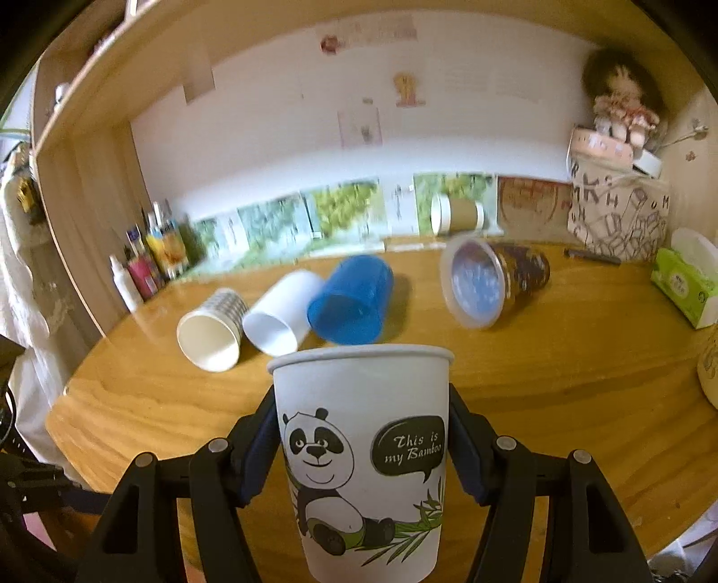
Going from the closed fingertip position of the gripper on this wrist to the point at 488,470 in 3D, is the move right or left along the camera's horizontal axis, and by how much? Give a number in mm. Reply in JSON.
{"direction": "right", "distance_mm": 35}

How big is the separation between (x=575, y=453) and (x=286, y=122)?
557 millimetres

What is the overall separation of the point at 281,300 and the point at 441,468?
0.701ft

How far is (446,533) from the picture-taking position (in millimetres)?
121

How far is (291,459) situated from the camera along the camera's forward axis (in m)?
0.080

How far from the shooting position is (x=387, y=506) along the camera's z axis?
7.0cm

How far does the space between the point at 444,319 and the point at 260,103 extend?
489 millimetres

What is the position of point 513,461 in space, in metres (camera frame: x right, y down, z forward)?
(0.044, 0.043, 0.064)

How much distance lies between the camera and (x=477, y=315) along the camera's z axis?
254mm

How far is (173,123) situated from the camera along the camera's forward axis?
1.255 ft

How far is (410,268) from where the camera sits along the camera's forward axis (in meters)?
0.374

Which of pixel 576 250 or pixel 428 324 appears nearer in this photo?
pixel 428 324

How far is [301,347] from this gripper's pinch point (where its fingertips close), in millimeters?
160

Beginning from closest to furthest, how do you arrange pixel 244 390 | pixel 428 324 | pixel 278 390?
pixel 278 390, pixel 244 390, pixel 428 324

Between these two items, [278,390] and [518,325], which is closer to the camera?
[278,390]

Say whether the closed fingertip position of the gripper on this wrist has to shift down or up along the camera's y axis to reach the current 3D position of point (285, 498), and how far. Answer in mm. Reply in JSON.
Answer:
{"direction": "down", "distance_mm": 88}

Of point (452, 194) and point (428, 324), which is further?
point (452, 194)

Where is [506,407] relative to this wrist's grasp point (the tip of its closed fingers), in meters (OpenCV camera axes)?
(0.108, 0.033, 0.054)

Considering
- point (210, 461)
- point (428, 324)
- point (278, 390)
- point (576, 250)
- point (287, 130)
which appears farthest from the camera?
point (287, 130)

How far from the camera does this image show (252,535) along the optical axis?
0.130 m

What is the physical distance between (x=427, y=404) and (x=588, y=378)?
8.10 inches

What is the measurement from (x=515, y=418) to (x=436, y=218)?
14.39 inches

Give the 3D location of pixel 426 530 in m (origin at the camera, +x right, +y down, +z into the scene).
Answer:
(0.022, 0.073, 0.072)

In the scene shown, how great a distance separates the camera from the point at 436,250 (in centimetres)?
41.2

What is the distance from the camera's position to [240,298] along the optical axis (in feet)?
1.012

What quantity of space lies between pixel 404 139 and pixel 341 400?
1.518 ft

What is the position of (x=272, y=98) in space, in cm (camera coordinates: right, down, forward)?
(-16.4, -39.4, 36.5)
